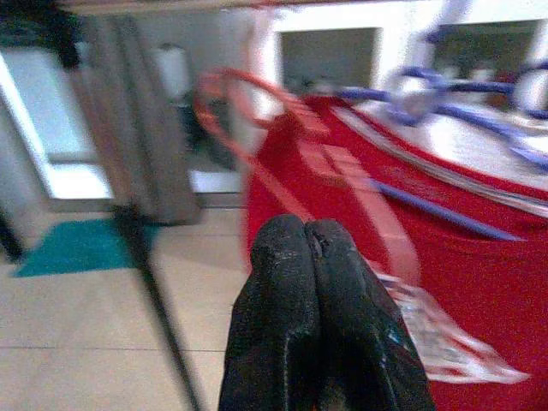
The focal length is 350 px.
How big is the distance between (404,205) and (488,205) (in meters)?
0.074

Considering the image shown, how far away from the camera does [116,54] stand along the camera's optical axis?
1.004m

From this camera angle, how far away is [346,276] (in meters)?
0.067

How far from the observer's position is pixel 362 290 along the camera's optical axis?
0.212 ft

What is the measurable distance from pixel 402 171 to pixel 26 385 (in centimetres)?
106.3

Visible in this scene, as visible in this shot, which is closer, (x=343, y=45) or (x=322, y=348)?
(x=322, y=348)

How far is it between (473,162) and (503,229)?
0.204ft

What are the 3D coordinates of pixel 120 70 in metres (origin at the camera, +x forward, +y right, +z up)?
(1.029, -0.462, 0.405)

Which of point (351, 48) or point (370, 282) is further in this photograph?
point (351, 48)

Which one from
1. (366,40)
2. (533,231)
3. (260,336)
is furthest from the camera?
(366,40)

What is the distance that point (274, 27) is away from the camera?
31.93 inches

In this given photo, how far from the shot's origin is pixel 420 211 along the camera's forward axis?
339 millimetres

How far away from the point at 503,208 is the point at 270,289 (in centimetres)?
29.3

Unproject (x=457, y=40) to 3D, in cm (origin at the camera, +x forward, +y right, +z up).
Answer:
(86.4, 45.6, 41.6)

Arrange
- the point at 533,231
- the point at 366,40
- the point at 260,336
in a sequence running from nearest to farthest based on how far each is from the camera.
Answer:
1. the point at 260,336
2. the point at 533,231
3. the point at 366,40

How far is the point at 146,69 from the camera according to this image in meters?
1.043

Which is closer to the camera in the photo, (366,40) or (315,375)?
(315,375)

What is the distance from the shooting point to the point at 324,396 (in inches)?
2.49

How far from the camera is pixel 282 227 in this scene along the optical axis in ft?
0.273

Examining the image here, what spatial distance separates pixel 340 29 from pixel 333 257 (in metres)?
0.869

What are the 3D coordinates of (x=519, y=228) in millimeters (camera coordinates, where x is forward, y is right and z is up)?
(284, 200, -17)

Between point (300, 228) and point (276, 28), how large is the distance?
2.762 ft

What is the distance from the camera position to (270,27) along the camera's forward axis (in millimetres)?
807
